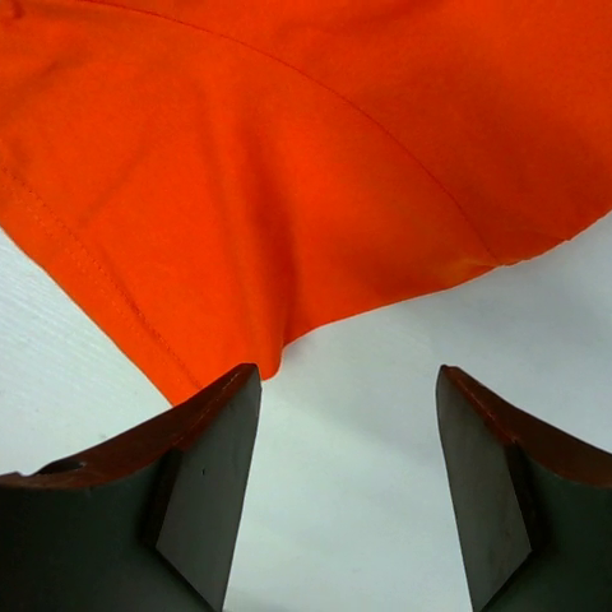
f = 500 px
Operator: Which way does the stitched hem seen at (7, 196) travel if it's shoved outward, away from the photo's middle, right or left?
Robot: left
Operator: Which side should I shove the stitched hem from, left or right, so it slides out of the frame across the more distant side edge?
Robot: left
